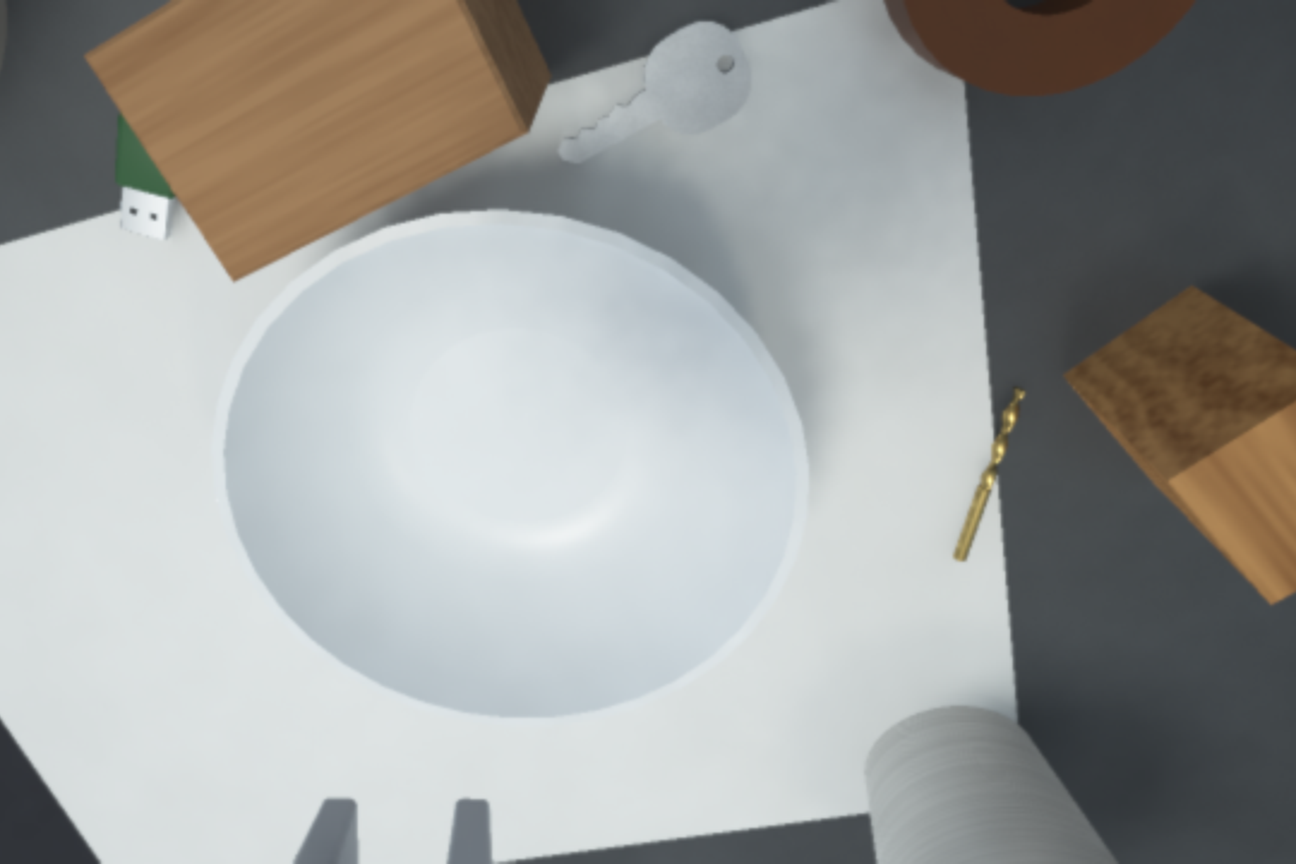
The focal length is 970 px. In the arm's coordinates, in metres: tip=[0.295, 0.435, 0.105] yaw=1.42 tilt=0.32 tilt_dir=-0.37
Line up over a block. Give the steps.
Block: at (315, 106)
Spot straight below the gripper: (505, 413)
Error right in the image ~ -0.026 m
Error up in the image ~ 0.093 m
Image right, in the arm's axes = (cos(yaw), sin(yaw)) = (cos(1.42), sin(1.42)) = (0.150, 0.989)
Image up, in the arm's axes = (-sin(yaw), cos(yaw)) = (-0.989, 0.150)
Move = error right * image right + error up * image up = -0.026 * (0.150, 0.989) + 0.093 * (-0.989, 0.150) = (-0.096, -0.012) m
Goal = tip + move = (0.295, 0.435) + (-0.096, -0.012) = (0.199, 0.423) m
Length of the move = sqrt((-0.096)**2 + (-0.012)**2) = 0.097 m
Already lined up (within 0.02 m)? 0.097 >= 0.02, so no
